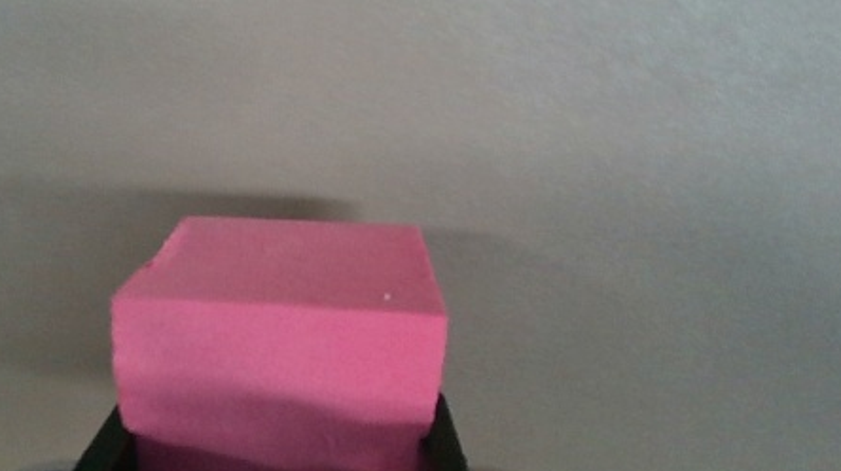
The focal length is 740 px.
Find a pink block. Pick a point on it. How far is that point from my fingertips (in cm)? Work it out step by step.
Where the fingertips would meet: at (283, 451), depth ≈ 16.4 cm
Pink block: at (279, 345), depth ≈ 13.1 cm
Forward = object depth − fingertip depth = 13.1 − 16.4 = -3.3 cm
Right of the fingertips ≈ 0.1 cm
Down from the fingertips ≈ -3.2 cm
Straight-line distance = √(forward² + right² + down²) = √((-3.3)² + 0.1² + (-3.2)²) = 4.6 cm
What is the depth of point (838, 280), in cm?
23.1
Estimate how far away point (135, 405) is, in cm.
13.5
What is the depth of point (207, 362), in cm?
13.2
